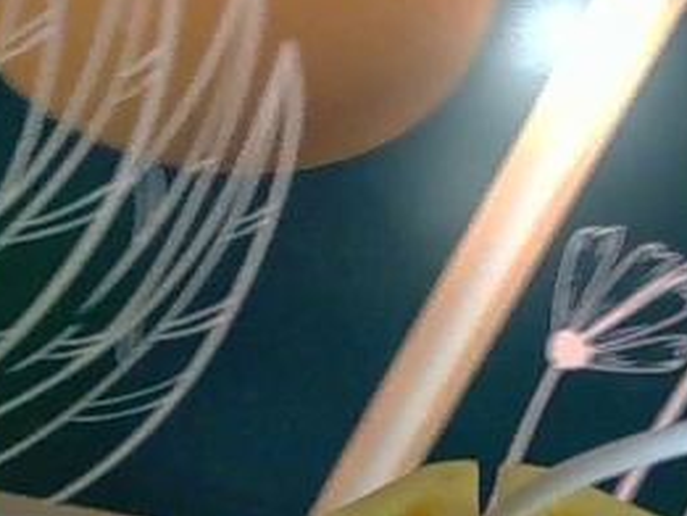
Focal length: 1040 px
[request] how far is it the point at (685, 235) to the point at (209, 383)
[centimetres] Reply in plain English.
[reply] About 25.5 cm.
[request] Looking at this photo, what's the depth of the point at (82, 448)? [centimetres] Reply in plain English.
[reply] Depth: 53.9 cm.
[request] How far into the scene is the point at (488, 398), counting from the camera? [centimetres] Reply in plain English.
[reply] Looks like 56.8 cm.
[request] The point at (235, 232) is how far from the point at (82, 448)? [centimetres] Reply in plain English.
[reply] I'd say 13.8 cm.
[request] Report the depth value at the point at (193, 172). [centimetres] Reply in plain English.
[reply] 47.2 cm.
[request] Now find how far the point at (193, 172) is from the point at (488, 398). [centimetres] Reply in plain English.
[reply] That's roughly 20.8 cm.
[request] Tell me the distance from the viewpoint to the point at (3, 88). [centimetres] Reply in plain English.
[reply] It's about 43.9 cm away.
